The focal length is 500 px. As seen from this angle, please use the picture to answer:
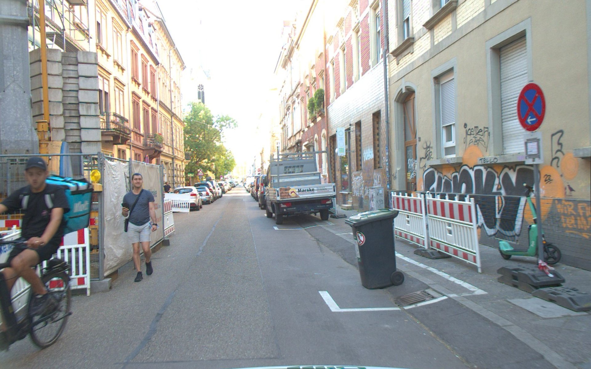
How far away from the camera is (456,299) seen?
5974mm

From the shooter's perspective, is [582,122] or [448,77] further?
[448,77]

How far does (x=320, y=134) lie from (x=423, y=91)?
18.1 m

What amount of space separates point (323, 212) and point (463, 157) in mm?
8214

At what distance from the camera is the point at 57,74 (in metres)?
11.1

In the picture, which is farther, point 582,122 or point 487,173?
point 487,173

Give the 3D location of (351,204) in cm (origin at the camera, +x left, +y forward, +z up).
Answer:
(-232, 2257, -100)

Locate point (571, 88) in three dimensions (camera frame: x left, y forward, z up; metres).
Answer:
(-4.11, 7.53, 1.35)

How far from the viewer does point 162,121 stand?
147 feet

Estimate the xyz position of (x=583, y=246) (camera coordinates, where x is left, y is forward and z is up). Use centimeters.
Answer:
(-409, 719, -90)

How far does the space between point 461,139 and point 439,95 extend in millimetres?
1896

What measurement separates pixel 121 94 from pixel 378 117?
58.3 feet

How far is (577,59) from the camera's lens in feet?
24.2

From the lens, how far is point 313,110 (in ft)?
109

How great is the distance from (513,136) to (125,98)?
26100mm

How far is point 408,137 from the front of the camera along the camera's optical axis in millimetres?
16066

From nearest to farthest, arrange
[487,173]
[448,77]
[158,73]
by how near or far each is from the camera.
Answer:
[487,173] → [448,77] → [158,73]

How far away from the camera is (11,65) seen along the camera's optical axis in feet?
28.9

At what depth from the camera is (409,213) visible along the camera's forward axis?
10.7m

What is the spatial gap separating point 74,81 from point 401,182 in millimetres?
9902

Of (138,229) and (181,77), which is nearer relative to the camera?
(138,229)

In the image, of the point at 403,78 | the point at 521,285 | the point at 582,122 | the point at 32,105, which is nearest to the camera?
the point at 521,285

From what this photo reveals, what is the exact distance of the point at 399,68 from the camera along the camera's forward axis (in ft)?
51.4
